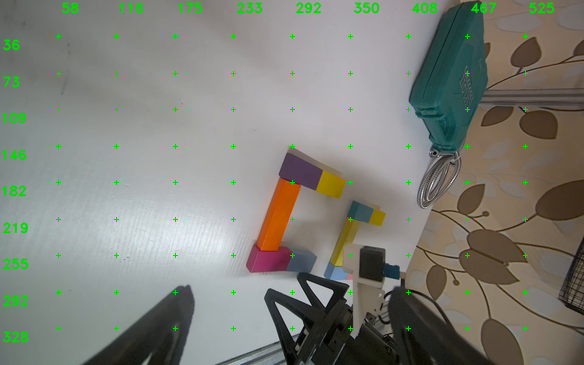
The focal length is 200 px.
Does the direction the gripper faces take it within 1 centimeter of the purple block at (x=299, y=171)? no
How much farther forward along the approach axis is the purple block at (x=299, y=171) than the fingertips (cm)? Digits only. 17.4
